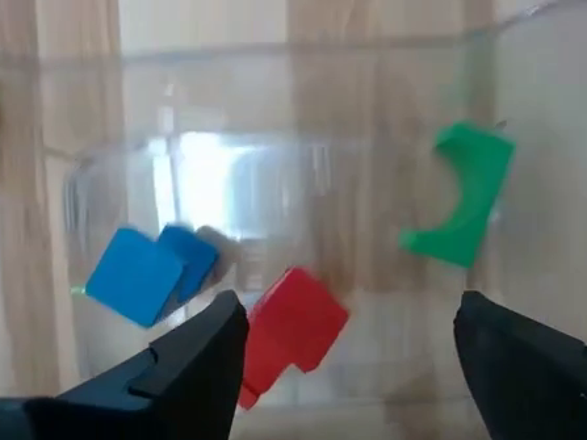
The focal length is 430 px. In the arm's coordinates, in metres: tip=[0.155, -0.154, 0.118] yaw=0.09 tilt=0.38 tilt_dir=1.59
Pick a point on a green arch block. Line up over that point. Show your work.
Green arch block: pixel (477, 150)
Spot straight below the gripper: (324, 283)
Gap right in the image ≈ 0.066 m
Gap up in the image ≈ 0.061 m
Image right, in the arm's axes = (cos(yaw), sin(yaw)) = (cos(0.09), sin(0.09)) = (0.996, 0.090)
Image up, in the arm's axes = (-sin(yaw), cos(yaw)) = (-0.090, 0.996)
Move = gap right × image right + gap up × image up = 0.066 × (0.996, 0.090) + 0.061 × (-0.090, 0.996) = (0.060, 0.067) m
New position = tip + move = (0.155, -0.154) + (0.060, 0.067) = (0.215, -0.087) m
Distance to move = √(0.060² + 0.067²) = 0.090 m
Lined up before moving (within 0.02 m)? 0.090 ≥ 0.02, so no
